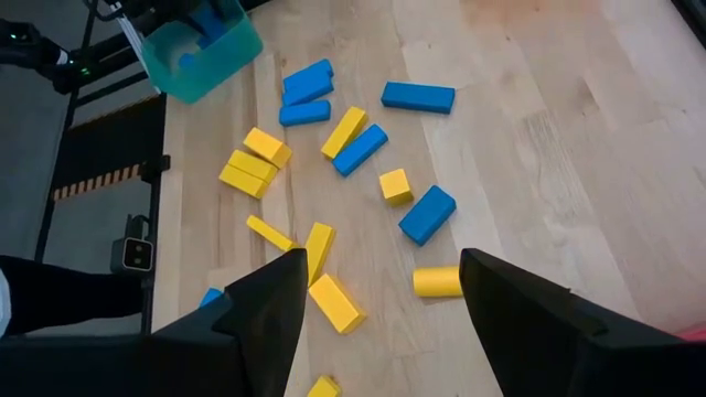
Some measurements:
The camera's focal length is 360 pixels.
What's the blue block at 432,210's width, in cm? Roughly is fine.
3 cm

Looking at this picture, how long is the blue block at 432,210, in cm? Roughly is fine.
6 cm

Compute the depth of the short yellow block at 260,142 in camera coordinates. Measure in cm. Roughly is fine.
49 cm

